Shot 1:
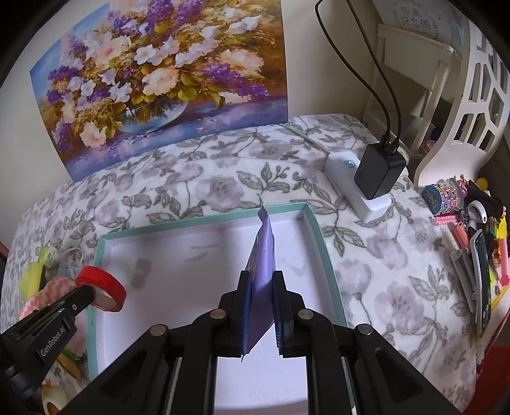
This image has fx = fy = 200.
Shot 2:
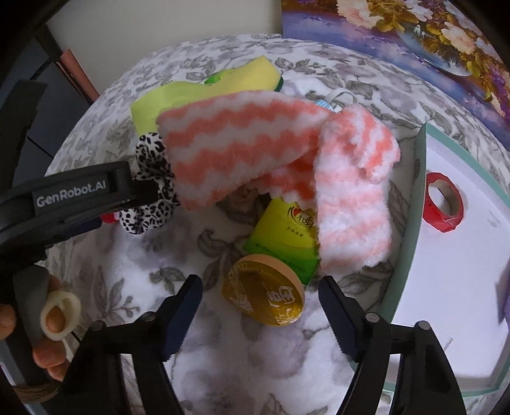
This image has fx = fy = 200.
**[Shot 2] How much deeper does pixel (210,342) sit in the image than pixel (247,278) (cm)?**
About 2.1 centimetres.

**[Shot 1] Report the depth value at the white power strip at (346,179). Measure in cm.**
About 25.3 centimetres.

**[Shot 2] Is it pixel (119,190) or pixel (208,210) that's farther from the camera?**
Pixel (208,210).

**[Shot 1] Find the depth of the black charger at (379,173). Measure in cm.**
About 18.8 centimetres.

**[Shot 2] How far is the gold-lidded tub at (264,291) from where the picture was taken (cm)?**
About 10.1 centimetres.

